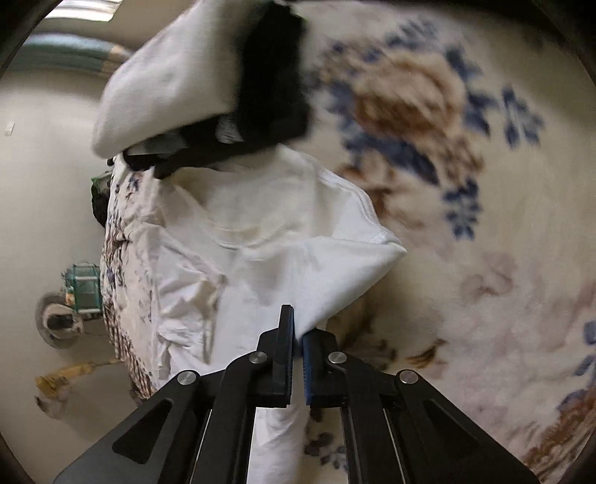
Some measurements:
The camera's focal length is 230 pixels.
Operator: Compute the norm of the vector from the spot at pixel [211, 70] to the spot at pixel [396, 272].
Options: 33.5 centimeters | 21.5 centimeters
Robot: 21.5 centimeters
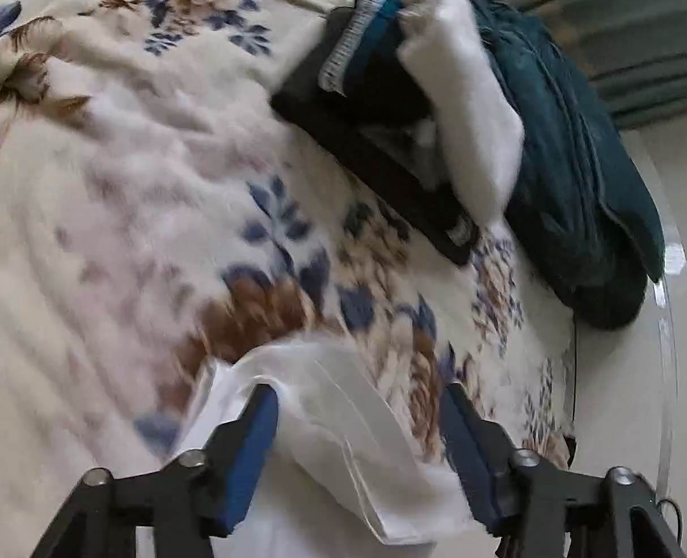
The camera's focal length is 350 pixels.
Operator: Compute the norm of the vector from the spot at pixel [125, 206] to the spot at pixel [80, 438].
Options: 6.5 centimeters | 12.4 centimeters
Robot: 12.4 centimeters
